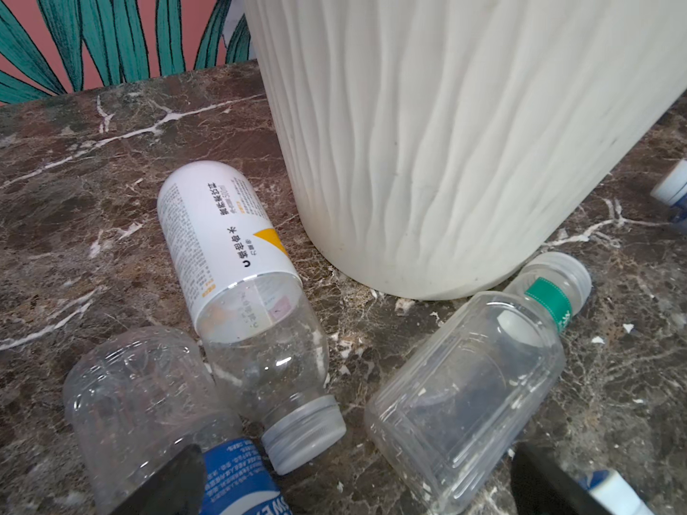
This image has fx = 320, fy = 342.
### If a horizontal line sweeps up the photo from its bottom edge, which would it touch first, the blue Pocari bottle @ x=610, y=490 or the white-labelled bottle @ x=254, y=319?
the blue Pocari bottle

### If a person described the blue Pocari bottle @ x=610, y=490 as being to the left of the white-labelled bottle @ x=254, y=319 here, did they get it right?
no

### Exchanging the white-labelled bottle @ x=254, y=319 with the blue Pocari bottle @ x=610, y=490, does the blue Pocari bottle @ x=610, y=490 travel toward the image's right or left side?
left

